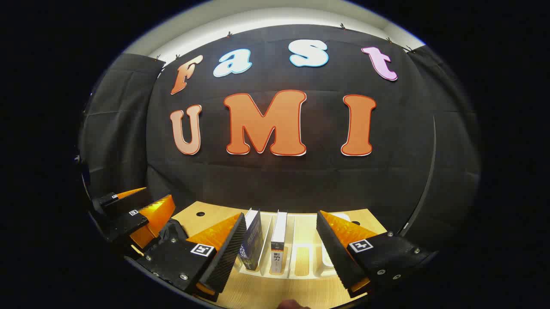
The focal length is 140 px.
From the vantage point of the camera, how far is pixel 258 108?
21.78 inches

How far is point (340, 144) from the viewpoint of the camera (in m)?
0.548

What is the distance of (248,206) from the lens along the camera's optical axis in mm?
730

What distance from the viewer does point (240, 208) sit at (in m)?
0.744

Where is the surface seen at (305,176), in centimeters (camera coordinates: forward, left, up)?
(61.5, -13.6, -9.6)

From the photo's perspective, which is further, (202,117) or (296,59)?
(202,117)

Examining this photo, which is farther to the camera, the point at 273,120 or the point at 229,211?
the point at 229,211

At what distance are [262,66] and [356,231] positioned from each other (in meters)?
0.714

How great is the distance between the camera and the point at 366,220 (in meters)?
0.555

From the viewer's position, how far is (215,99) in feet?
1.890

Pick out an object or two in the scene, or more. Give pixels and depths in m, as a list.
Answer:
- white rack (303, 257): 0.377 m

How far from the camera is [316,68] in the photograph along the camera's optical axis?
47.7 cm

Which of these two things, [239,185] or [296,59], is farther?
[239,185]

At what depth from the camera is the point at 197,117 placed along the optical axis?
613mm

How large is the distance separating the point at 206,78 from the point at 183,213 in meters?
0.891

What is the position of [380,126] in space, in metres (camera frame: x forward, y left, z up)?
(0.500, -0.496, 0.171)

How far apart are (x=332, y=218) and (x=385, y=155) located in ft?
2.116

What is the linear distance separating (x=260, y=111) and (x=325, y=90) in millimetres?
303
